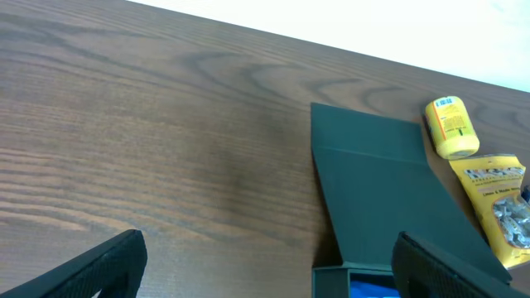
the yellow tube at (452, 127) length estimate = 0.103 m
range the yellow tube at (452, 127) to the yellow snack packet at (497, 206) = 0.132 m
the yellow snack packet at (497, 206) depth from viewpoint = 0.393 m
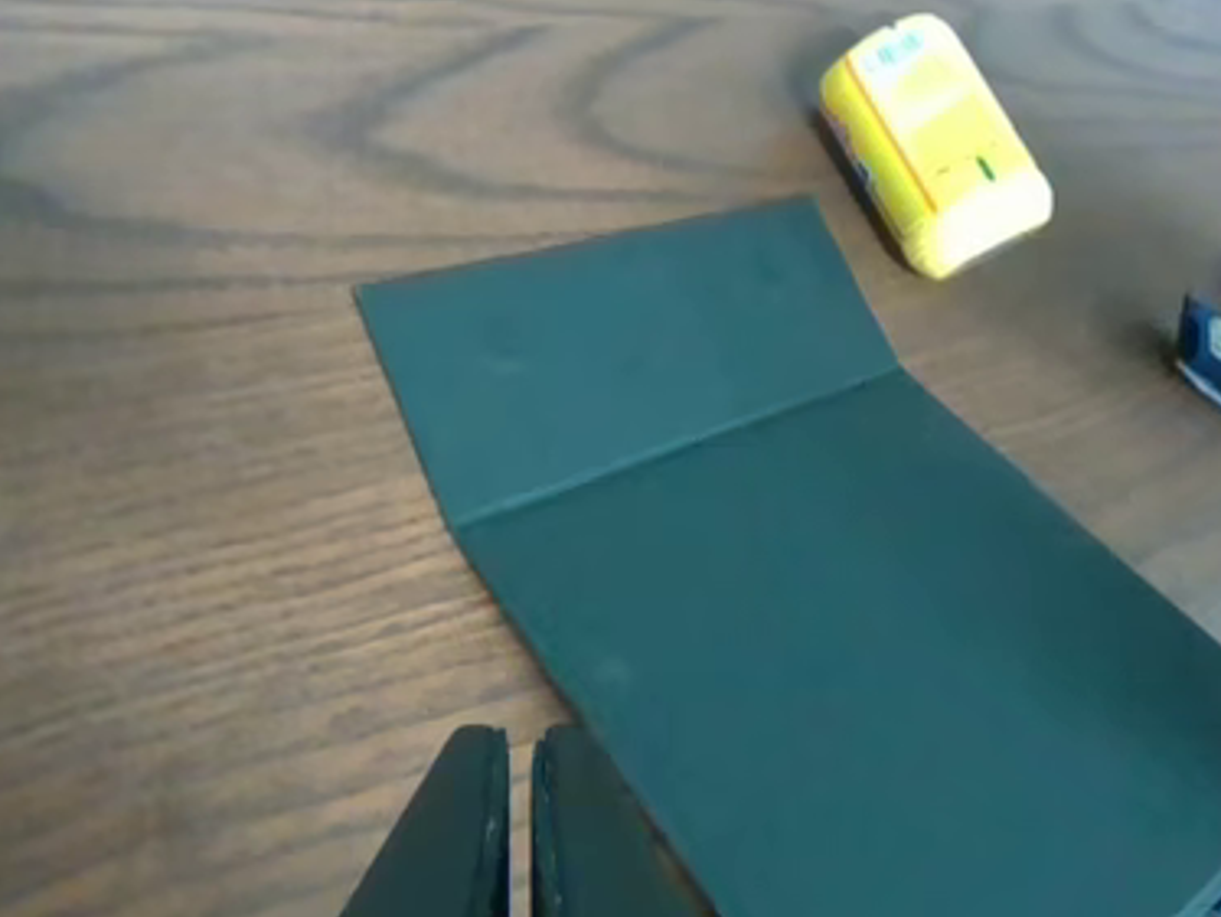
the yellow packet at (932, 141) length estimate = 0.096 m
range the yellow packet at (932, 141) to the box at (834, 598) = 0.193 m
the box at (834, 598) depth from viewpoint = 0.307 m
